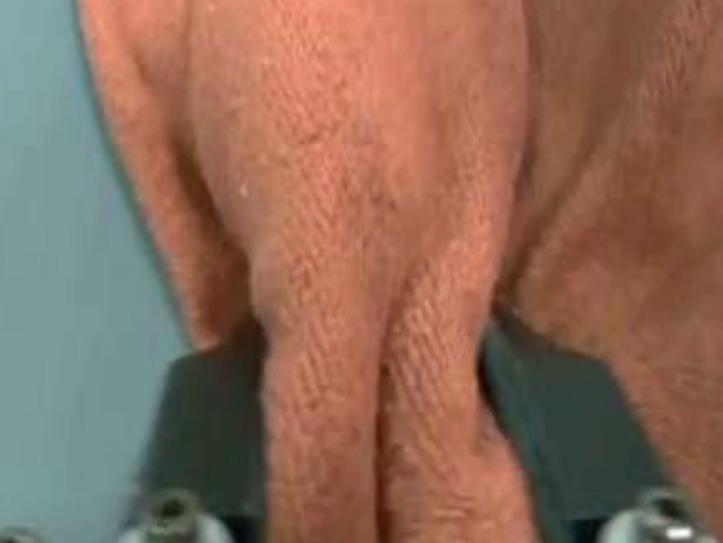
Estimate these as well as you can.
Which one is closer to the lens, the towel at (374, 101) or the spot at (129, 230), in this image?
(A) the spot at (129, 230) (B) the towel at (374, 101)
(B)
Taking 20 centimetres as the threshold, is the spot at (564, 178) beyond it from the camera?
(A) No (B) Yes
(A)
